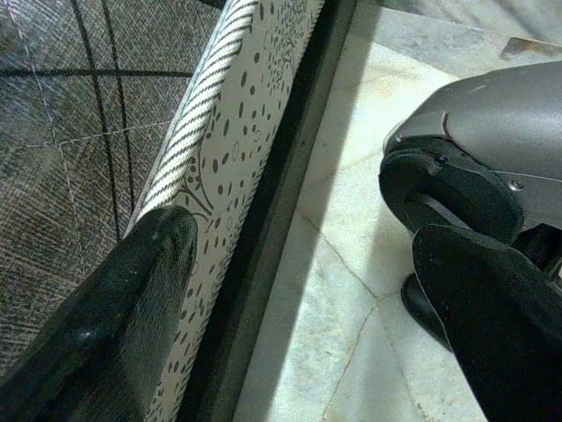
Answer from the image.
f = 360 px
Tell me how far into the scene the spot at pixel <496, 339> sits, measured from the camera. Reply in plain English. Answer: Maybe 69 mm.
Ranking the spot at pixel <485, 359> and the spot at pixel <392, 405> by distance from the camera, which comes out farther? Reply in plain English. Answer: The spot at pixel <392, 405> is deeper.
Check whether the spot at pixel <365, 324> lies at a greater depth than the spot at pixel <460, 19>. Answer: no
